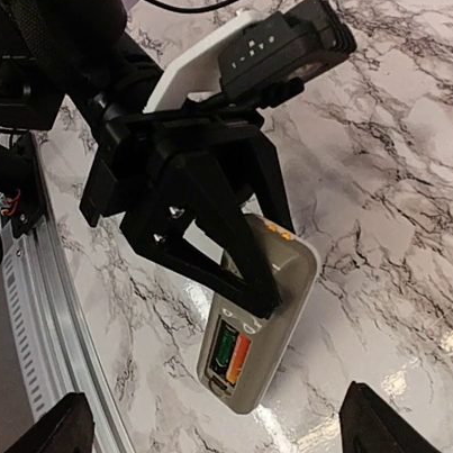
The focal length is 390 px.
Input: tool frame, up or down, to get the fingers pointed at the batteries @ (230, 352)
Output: down
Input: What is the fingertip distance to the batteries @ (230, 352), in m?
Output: 0.116 m
